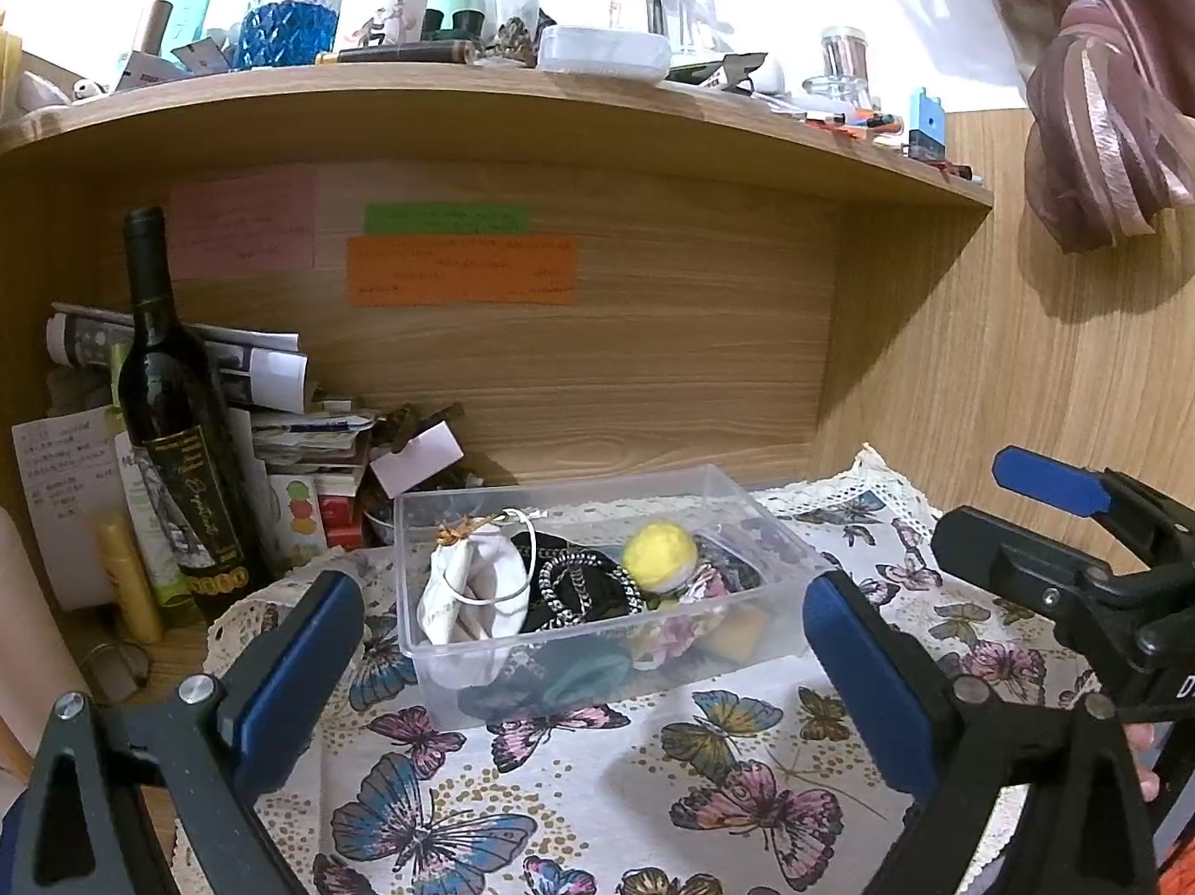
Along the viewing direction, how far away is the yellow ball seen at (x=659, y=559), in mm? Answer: Somewhere near 314 mm.
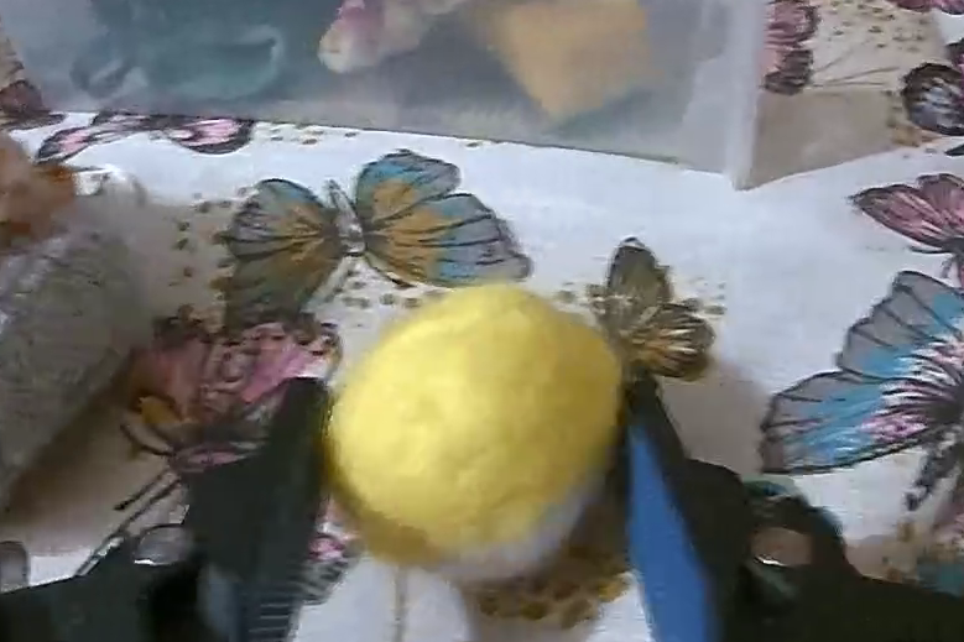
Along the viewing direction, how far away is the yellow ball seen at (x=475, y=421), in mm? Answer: Somewhere near 99 mm.
